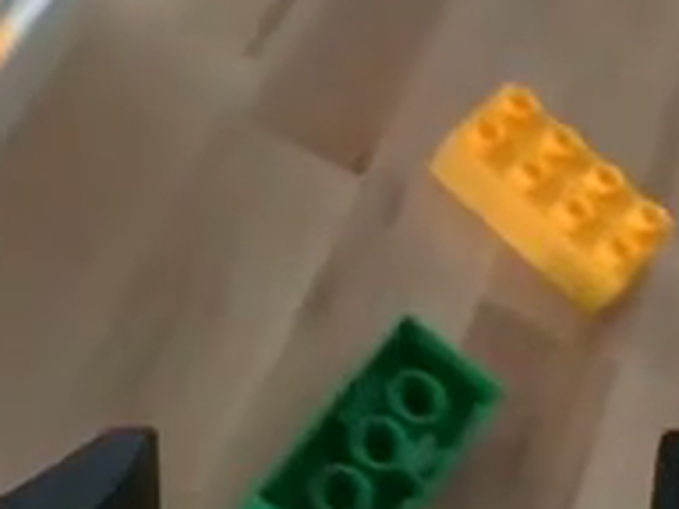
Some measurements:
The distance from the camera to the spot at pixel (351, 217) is 32.7 centimeters.
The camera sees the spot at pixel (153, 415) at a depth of 28.4 centimeters.
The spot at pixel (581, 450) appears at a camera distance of 31.0 centimeters.
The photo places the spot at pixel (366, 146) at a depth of 34.0 centimeters.
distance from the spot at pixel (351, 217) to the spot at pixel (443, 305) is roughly 3.6 centimeters
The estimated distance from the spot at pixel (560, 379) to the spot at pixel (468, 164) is 6.6 centimeters.
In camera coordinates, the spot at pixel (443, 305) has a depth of 32.1 centimeters.
